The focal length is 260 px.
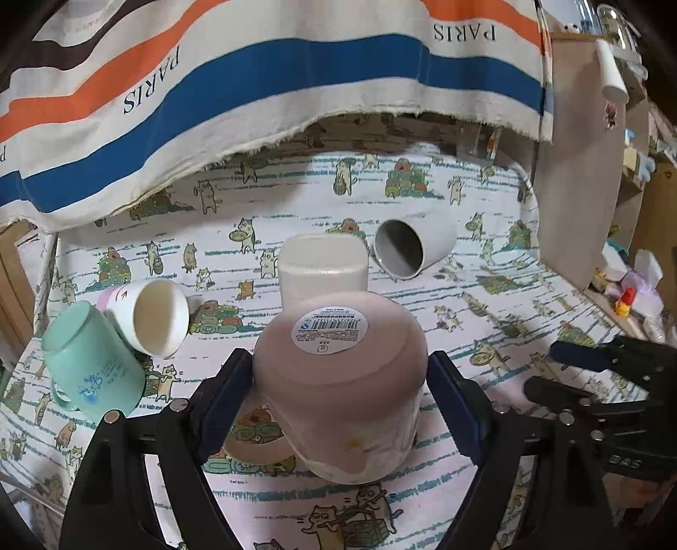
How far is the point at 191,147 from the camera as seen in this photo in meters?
0.204

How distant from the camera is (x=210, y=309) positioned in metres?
0.287

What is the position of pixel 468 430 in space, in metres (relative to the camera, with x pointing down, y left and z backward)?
(0.049, -0.043, -0.068)

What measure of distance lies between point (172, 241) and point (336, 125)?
0.364 m

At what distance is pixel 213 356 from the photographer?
22.9 centimetres

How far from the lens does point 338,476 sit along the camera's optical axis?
0.113 m

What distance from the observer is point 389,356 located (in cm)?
9.3

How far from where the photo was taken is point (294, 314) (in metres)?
0.126

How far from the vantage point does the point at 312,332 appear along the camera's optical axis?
0.370 feet

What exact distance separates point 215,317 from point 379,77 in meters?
0.346

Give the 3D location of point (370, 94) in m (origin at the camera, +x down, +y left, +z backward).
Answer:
(-0.230, -0.040, -0.255)

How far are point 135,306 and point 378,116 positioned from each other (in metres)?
0.516

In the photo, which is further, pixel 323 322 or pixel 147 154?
pixel 147 154

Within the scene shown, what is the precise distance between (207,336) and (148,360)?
0.249 feet

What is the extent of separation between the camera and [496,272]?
390 millimetres

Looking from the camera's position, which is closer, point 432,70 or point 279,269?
point 279,269

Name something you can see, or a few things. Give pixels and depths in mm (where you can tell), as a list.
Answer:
- round sticker [330,331]: 111 mm
- small white cup [148,315]: 218 mm
- pink cup [343,381]: 89 mm
- green mug [91,360]
- big striped cloth [254,85]: 185 mm
- grey cup [413,248]: 386 mm

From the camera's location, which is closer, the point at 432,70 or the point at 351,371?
the point at 351,371
